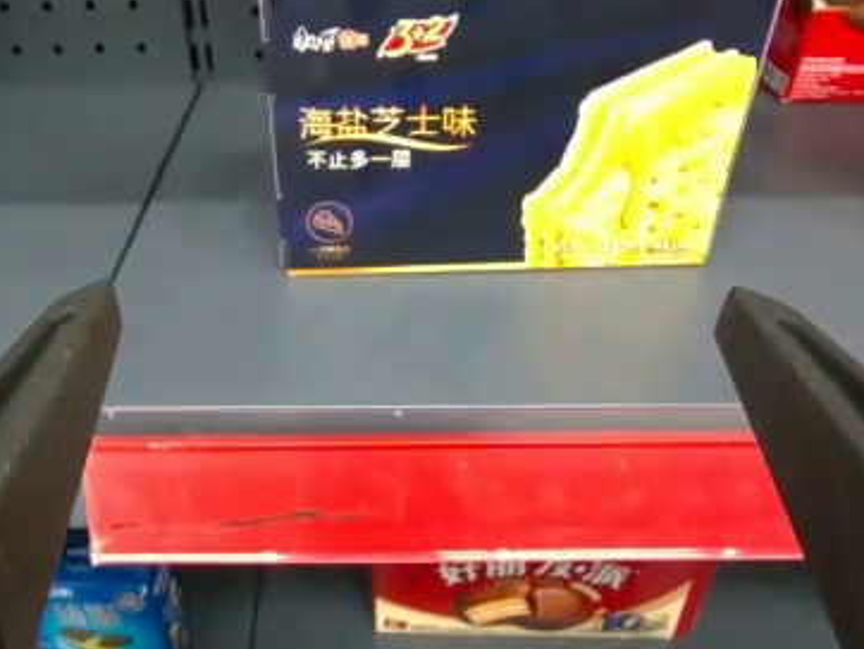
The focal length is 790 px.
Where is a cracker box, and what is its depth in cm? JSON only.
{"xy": [511, 91], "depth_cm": 24.6}
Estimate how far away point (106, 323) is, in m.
0.115
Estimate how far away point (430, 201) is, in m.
0.268
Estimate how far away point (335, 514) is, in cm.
23.0
